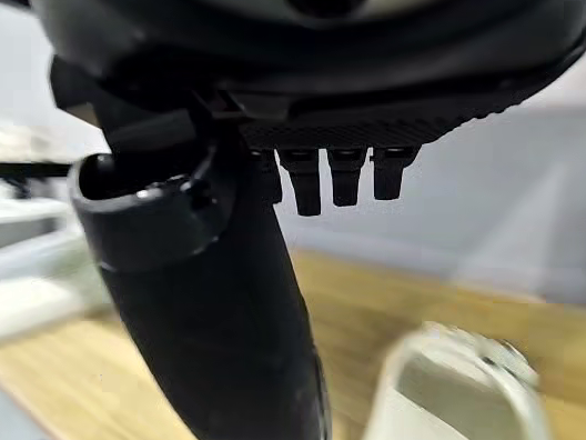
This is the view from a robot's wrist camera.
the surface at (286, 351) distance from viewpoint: 3in
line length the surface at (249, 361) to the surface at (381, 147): 2in
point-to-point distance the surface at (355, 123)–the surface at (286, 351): 2in
